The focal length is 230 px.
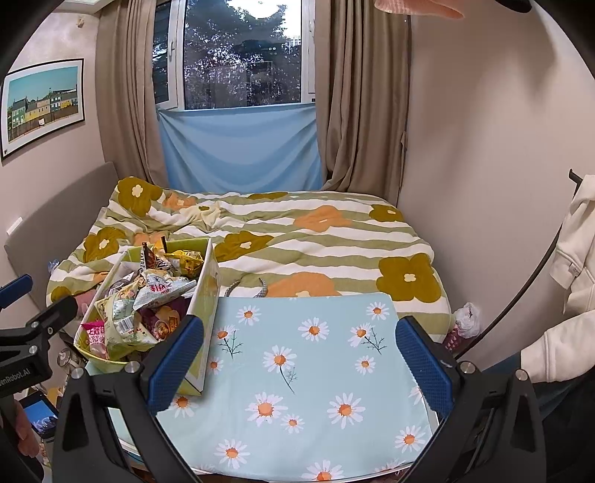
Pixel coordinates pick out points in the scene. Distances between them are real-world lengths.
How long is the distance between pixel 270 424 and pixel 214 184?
1.654 meters

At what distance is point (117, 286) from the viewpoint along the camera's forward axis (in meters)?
0.326

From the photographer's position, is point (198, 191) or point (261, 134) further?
point (198, 191)

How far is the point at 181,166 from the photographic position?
4.895 ft

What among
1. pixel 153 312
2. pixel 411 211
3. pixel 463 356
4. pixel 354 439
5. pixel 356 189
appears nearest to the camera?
pixel 354 439

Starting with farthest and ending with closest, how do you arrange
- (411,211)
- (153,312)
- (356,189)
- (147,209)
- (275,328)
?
1. (356,189)
2. (411,211)
3. (147,209)
4. (275,328)
5. (153,312)

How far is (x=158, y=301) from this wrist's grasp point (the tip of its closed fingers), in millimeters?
294

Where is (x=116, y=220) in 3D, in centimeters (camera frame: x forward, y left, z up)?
(103.0, 107.7, 18.9)

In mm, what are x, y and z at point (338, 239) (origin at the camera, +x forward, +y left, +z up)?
(1022, -183, 60)

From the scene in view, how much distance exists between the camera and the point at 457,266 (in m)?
0.898

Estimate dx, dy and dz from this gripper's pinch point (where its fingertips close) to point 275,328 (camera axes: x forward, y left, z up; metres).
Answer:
(0.327, 0.048, -0.122)

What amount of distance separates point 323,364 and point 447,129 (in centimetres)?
119.0

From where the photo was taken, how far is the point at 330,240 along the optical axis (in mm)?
1012

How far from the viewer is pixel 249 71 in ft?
3.801

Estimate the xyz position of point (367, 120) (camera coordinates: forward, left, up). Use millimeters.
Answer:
(1214, -436, 830)

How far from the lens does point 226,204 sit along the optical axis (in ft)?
4.025

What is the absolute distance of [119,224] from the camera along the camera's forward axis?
99.9 cm

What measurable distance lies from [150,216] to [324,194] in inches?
41.24

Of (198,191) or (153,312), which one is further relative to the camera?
(198,191)

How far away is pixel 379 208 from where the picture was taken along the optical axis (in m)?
1.241

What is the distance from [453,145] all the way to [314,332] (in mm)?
1074

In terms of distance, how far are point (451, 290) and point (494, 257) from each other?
0.327 m

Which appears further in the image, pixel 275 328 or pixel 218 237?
pixel 218 237

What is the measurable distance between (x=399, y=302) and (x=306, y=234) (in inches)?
19.81

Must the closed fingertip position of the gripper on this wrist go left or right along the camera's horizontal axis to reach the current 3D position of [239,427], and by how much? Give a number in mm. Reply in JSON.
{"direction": "left", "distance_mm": 95}

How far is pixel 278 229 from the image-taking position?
108.7 cm

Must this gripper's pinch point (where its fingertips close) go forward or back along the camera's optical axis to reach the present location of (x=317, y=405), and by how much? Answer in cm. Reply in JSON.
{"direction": "forward", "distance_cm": 19.3}
